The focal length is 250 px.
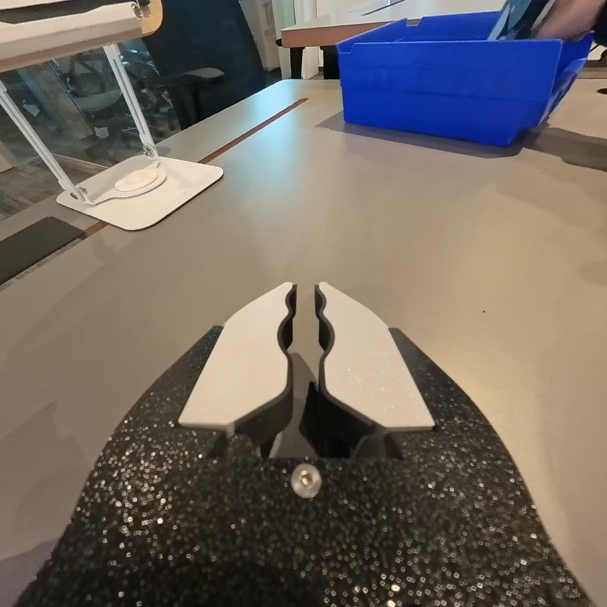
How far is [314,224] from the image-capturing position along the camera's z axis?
28.1 centimetres

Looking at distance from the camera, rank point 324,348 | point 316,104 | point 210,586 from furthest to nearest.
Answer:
point 316,104
point 324,348
point 210,586

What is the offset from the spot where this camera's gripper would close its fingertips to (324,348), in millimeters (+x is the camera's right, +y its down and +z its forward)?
(8, 28, -36)

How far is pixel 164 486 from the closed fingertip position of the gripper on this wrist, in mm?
108

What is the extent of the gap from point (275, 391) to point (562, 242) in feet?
0.958

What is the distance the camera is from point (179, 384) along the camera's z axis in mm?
73

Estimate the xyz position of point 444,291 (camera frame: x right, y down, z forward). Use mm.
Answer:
(114, -10, 206)

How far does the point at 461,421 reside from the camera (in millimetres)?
65

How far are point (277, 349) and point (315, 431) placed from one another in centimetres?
9.3

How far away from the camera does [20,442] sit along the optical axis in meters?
0.167

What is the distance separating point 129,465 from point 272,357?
0.043m

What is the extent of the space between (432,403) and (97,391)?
0.220 m

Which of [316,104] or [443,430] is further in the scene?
[316,104]

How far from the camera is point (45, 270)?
0.283 m

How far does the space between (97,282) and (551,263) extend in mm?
419

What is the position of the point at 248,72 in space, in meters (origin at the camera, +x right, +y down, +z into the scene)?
(-0.234, -0.990, 1.090)

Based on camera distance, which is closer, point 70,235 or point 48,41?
point 48,41

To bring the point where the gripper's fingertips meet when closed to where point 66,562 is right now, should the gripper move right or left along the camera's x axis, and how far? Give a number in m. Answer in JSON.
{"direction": "left", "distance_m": 0.040}

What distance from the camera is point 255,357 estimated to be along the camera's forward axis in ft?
0.270

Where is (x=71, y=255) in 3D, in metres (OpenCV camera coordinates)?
(-0.269, -0.056, 0.296)

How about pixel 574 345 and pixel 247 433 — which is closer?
pixel 247 433

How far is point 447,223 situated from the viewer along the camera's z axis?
25.7 centimetres

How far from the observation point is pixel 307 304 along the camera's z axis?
0.214 m

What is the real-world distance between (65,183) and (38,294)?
167 millimetres

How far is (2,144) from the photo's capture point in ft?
7.912

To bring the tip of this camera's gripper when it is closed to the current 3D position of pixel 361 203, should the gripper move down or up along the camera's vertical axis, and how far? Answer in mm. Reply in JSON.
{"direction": "up", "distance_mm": 108}

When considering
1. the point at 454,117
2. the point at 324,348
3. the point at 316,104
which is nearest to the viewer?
the point at 324,348
